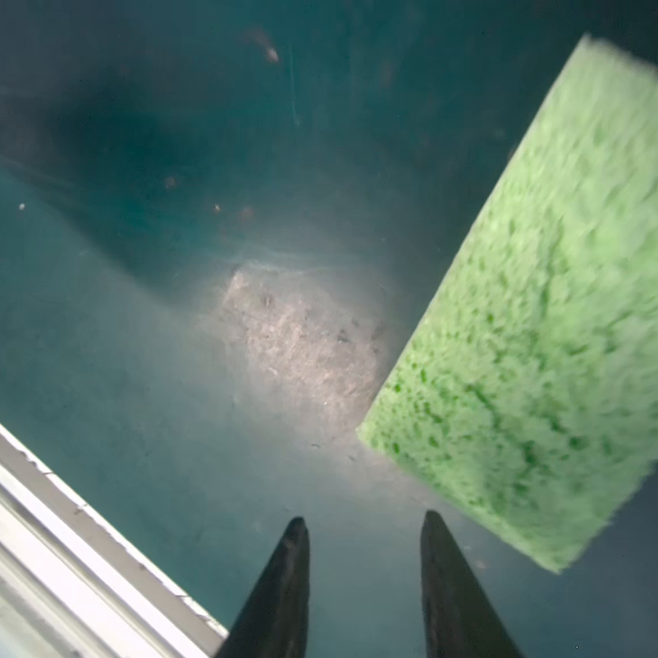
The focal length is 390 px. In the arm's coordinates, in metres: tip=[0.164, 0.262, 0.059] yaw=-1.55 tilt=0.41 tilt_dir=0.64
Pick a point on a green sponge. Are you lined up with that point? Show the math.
Green sponge: at (649, 165)
Where the gripper would land: (385, 442)
Error right in the image ≈ 0.075 m
Error up in the image ≈ 0.086 m
Image right, in the arm's axes = (cos(yaw), sin(yaw)) = (cos(-1.55), sin(-1.55)) = (0.021, -1.000)
Image up, in the arm's axes = (-sin(yaw), cos(yaw)) = (1.000, 0.021)
Move = error right · image right + error up · image up = 0.075 · (0.021, -1.000) + 0.086 · (1.000, 0.021) = (0.088, -0.073) m
Target = tip + move = (0.164, 0.262) + (0.088, -0.073) = (0.252, 0.189) m
Distance to move = √(0.088² + (-0.073)²) = 0.114 m
Lined up (within 0.02 m)? 0.114 ≥ 0.02, so no
